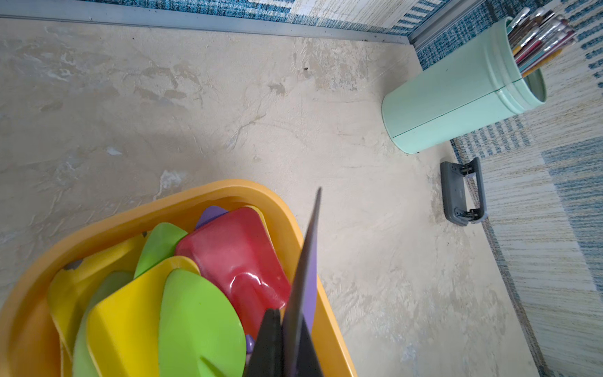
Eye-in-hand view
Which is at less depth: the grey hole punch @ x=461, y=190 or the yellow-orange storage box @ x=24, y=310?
The yellow-orange storage box.
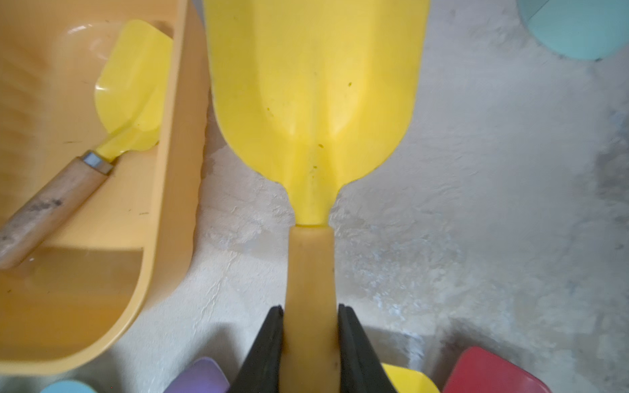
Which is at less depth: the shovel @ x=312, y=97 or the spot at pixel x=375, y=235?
The shovel @ x=312, y=97.
